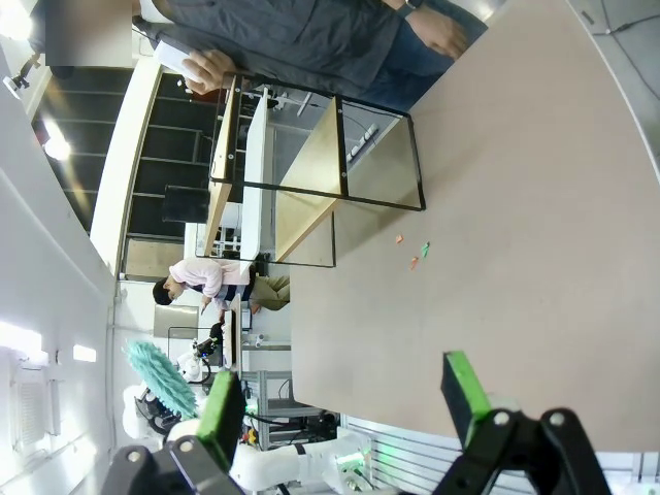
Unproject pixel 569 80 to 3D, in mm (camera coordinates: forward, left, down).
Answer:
(327, -278, -202)

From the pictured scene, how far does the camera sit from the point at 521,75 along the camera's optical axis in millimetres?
397

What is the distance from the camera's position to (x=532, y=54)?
371mm

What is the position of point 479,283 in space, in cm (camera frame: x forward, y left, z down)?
(49.4, -21.6, 3.3)

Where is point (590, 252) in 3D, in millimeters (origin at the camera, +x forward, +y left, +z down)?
(317, -272, -7)

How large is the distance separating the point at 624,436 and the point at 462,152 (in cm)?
43.8

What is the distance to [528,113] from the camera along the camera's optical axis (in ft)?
1.30

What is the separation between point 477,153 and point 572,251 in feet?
0.70

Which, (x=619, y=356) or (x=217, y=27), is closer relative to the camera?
(x=619, y=356)

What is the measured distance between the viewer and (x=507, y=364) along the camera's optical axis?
1.424 ft

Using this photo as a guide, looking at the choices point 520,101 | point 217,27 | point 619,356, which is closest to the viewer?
point 619,356

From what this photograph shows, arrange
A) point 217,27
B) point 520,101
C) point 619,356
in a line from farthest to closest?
1. point 217,27
2. point 520,101
3. point 619,356

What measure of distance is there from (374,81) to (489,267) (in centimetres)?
46.4

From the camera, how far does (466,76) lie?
497mm

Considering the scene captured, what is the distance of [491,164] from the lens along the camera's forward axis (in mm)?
472

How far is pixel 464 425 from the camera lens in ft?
0.35

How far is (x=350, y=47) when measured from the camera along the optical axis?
24.31 inches

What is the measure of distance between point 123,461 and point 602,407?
0.39 m

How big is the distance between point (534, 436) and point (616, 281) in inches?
11.63

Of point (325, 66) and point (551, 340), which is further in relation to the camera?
point (325, 66)

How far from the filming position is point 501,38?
41.7cm

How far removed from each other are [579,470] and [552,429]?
16 millimetres

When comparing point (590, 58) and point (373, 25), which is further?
point (373, 25)
